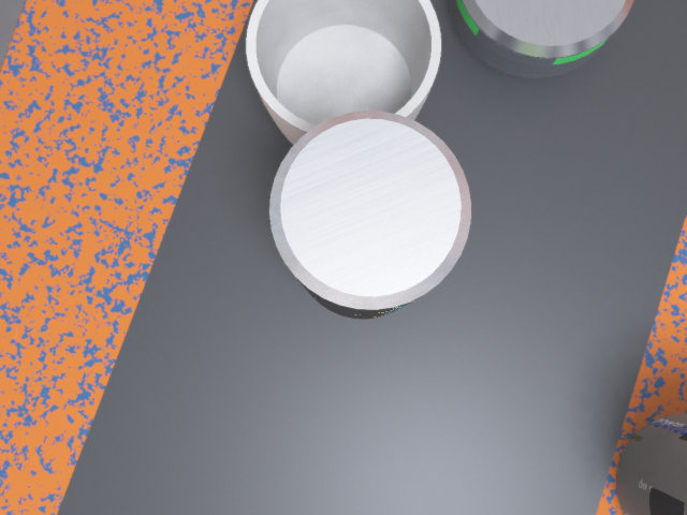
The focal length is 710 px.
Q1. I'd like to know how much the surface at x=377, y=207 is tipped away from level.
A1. About 0°.

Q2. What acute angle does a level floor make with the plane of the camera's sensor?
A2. About 6°.

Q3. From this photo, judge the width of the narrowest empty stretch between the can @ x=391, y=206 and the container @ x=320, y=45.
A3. About 0.8 cm.

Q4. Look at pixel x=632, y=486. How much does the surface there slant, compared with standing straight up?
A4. About 0°.

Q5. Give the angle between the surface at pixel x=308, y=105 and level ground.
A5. About 0°.

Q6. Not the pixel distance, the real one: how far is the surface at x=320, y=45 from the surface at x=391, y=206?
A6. About 16.1 cm.

